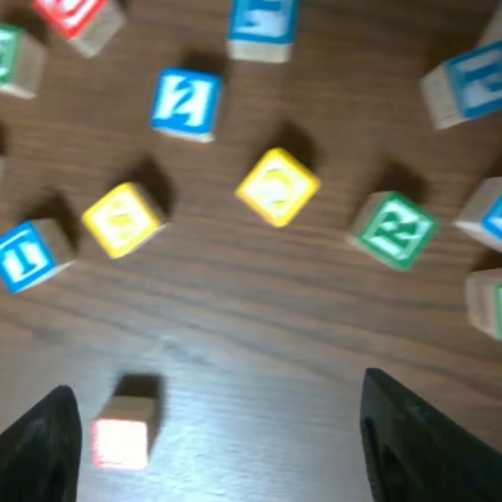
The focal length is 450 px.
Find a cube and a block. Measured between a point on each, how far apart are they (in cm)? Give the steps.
Cube: at (392, 232), depth ≈ 22.4 cm
Block: at (476, 84), depth ≈ 21.3 cm
Offset in the image plane ≈ 7.8 cm
Depth offset = 22.4 − 21.3 = 1.1 cm
Distance = √(offset in the image plane² + depth offset²) = √(7.8² + 1.1²) = 7.9 cm
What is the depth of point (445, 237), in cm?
25.1
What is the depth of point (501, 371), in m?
0.26
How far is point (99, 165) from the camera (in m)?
0.27
